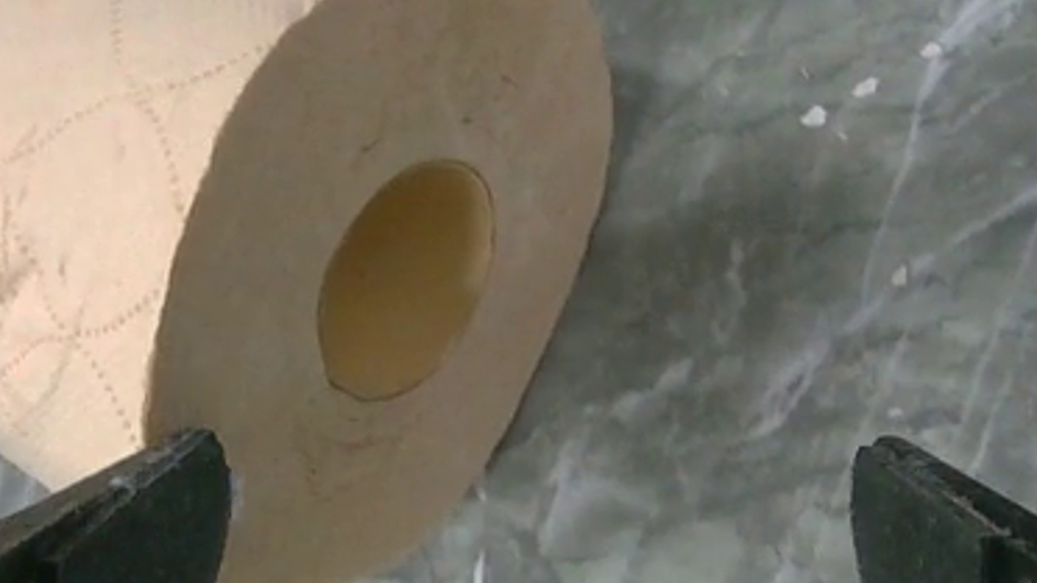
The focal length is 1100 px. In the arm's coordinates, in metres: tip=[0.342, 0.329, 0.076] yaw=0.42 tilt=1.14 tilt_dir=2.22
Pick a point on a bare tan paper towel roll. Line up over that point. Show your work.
Bare tan paper towel roll: at (154, 146)
Where the gripper would land: (717, 478)
Gap right in the image ≈ -0.038 m
Gap up in the image ≈ 0.037 m
Image right, in the arm's axes = (cos(yaw), sin(yaw)) = (cos(0.42), sin(0.42)) = (0.913, 0.408)
Image up, in the arm's axes = (-sin(yaw), cos(yaw)) = (-0.408, 0.913)
Move = gap right · image right + gap up · image up = -0.038 · (0.913, 0.408) + 0.037 · (-0.408, 0.913) = (-0.050, 0.018) m
New position = tip + move = (0.342, 0.329) + (-0.050, 0.018) = (0.292, 0.347) m
Length of the move = √((-0.050)² + 0.018²) = 0.053 m
Lined up to begin with (within 0.02 m)? 0.053 ≥ 0.02, so no
